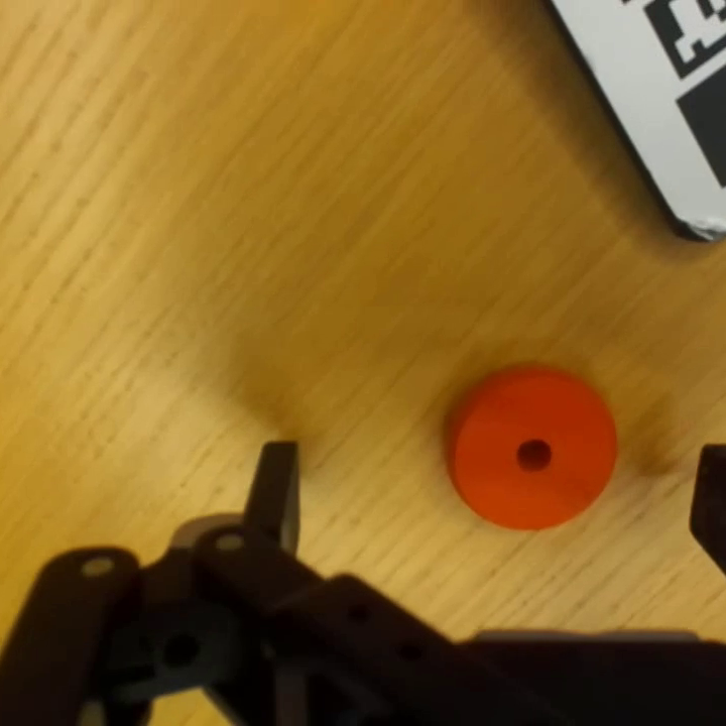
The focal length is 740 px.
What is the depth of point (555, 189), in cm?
15.1
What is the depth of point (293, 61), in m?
0.144
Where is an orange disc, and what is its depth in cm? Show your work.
Location: (533, 432)
Opposite edges: (449, 448), (616, 448)
Apparent size = 616 - 449 = 167 px
True size ≈ 3.5 cm
Depth = focal length × true size / apparent size = 740 × 3.5 / 167 = 15.5 cm
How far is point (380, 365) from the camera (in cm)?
16.1
